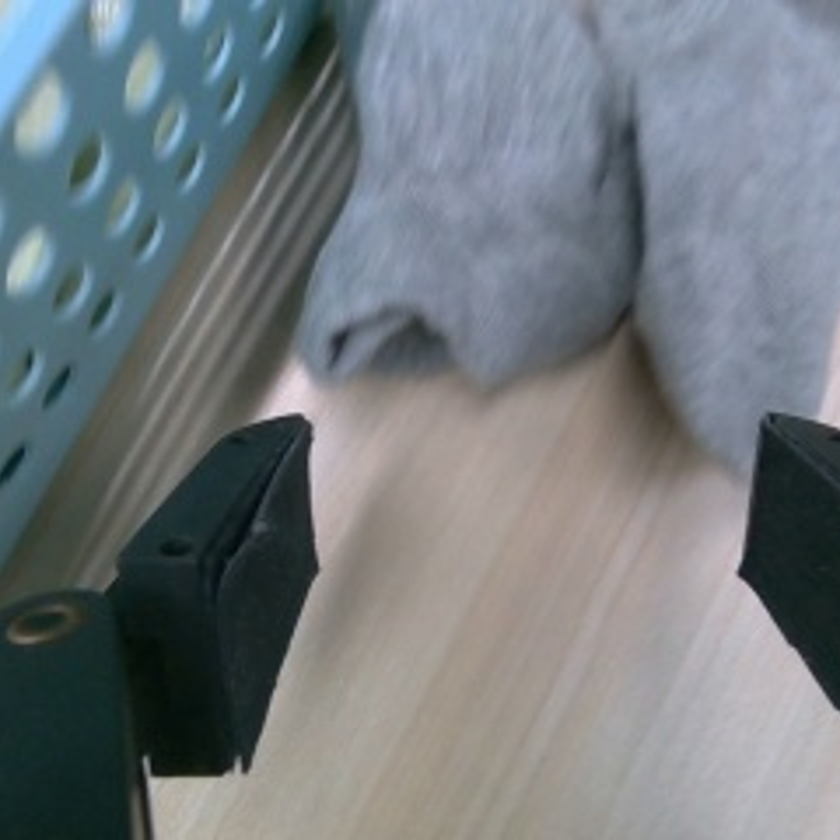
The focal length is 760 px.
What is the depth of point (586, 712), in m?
0.159
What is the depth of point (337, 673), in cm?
15.4
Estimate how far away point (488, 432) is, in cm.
16.2
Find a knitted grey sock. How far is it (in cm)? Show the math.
Location: (477, 267)
Edges: (354, 185), (634, 197)
Size in pixels = sqrt((634 - 354)^2 + (197 - 185)^2) = 280 px
Actual size: about 5.3 cm
Depth = focal length * actual size / size in pixels = 760 * 5.3 / 280 = 14.4 cm
